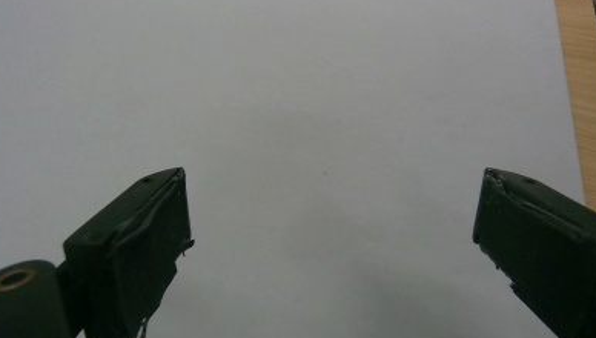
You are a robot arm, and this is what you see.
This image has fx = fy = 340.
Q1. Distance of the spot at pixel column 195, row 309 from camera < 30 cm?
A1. Yes

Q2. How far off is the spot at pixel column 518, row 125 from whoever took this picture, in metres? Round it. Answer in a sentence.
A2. From the viewpoint of this photo, the spot at pixel column 518, row 125 is 0.18 m away.

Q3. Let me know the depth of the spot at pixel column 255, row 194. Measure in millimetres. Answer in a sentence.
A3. The camera sees the spot at pixel column 255, row 194 at a depth of 161 mm.

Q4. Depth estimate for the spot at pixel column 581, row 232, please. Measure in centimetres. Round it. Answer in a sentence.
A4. The camera is separated from the spot at pixel column 581, row 232 by 6 cm.

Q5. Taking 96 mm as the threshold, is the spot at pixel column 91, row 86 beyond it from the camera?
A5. Yes

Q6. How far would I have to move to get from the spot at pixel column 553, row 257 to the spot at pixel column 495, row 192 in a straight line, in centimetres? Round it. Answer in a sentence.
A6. The spot at pixel column 553, row 257 and the spot at pixel column 495, row 192 sit about 2 cm from each other.

